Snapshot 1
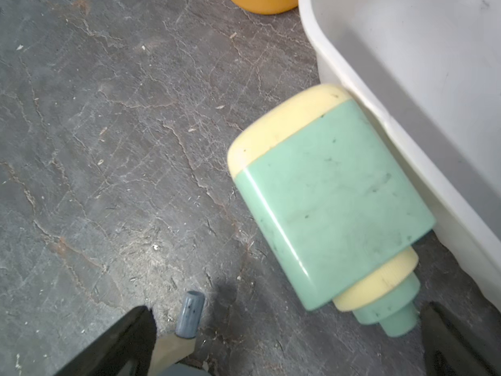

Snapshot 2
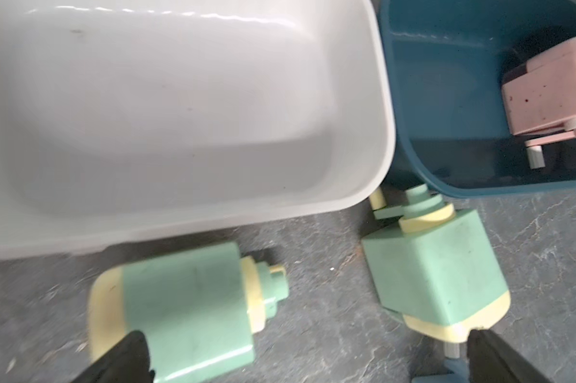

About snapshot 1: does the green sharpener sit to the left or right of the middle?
right
